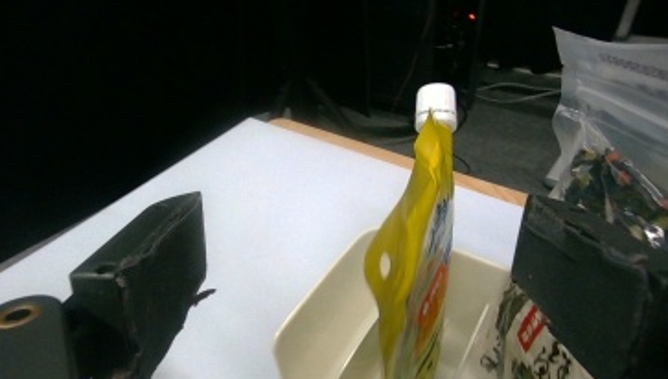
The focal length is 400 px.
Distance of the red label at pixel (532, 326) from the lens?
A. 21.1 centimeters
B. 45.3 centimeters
A. 21.1 centimeters
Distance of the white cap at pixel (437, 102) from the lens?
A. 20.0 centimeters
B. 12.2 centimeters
A. 20.0 centimeters
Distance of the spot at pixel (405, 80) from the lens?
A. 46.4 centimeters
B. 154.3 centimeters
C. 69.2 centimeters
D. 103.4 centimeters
B. 154.3 centimeters
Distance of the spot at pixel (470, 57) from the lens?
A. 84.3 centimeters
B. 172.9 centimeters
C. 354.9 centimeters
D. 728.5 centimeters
B. 172.9 centimeters
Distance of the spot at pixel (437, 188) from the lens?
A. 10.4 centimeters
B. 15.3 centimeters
B. 15.3 centimeters
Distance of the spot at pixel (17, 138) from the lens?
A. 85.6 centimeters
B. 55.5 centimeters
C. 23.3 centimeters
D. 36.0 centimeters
A. 85.6 centimeters
